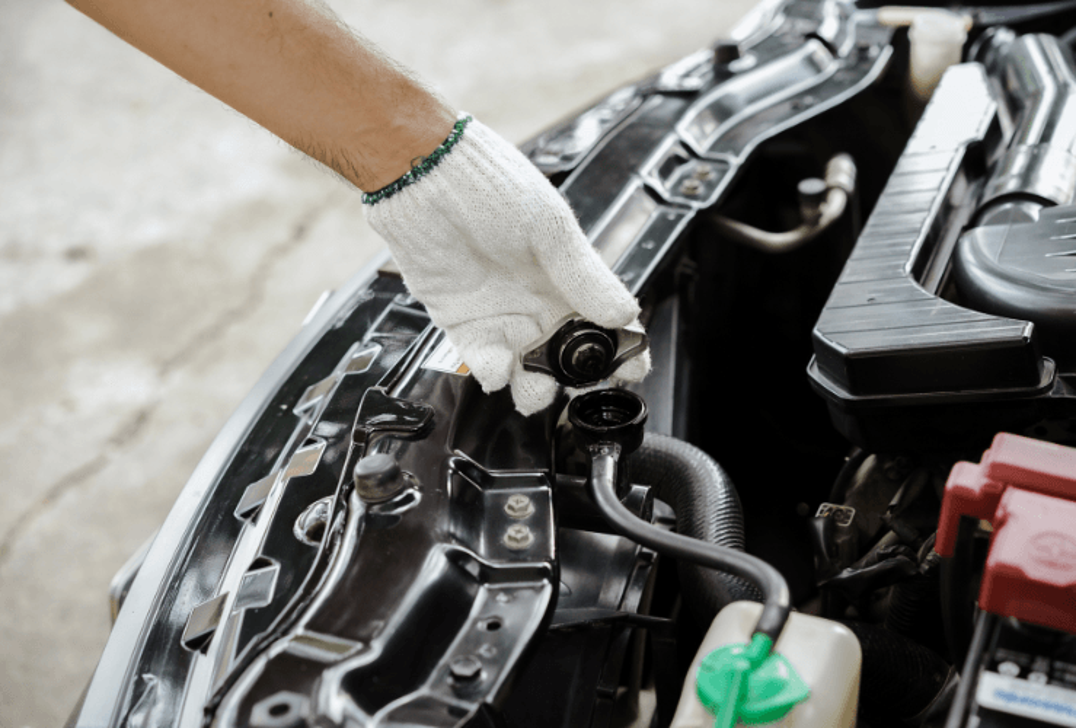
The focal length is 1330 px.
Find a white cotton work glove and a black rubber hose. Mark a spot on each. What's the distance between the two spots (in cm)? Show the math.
White cotton work glove: pixel (497, 259), depth ≈ 70.2 cm
Black rubber hose: pixel (686, 543), depth ≈ 60.3 cm
Offset in the image plane ≈ 16.3 cm
Depth offset = 70.2 − 60.3 = 9.9 cm
Total distance = √(offset in the image plane² + depth offset²) = √(16.3² + 9.9²) = 19.1 cm
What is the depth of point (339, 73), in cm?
66.7
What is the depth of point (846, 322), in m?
0.717
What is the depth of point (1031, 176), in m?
0.827
